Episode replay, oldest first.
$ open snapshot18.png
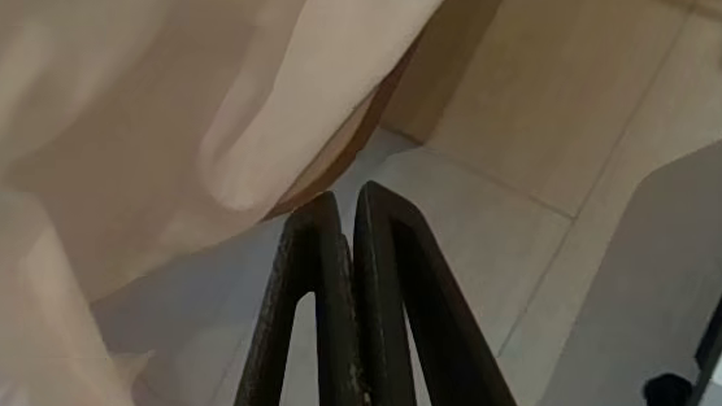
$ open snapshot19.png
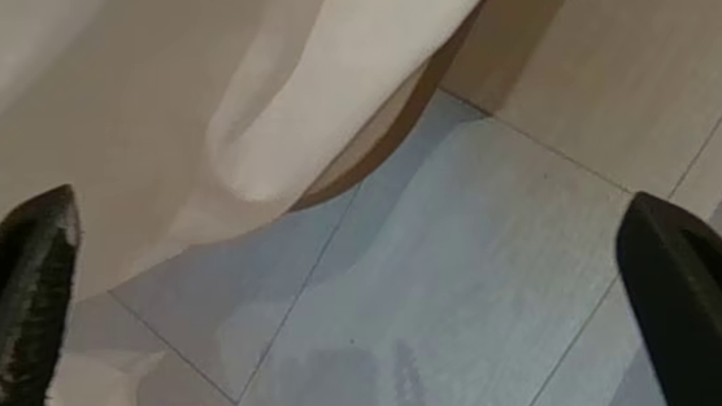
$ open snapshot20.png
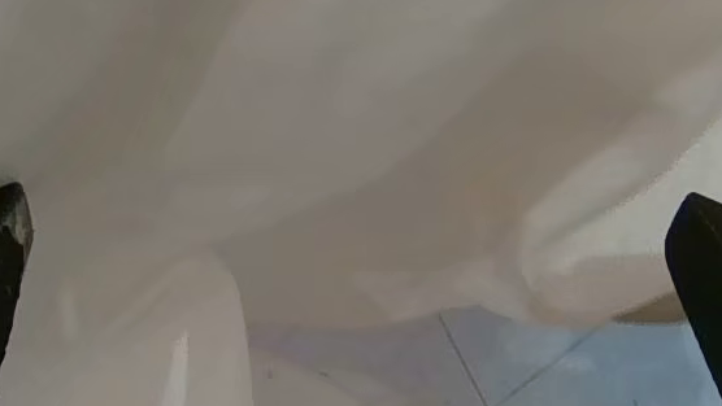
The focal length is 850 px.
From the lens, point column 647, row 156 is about 24cm away.
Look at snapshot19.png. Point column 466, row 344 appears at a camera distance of 61cm.
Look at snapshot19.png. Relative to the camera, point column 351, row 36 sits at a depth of 29cm.
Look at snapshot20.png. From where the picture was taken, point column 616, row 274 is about 25cm away.
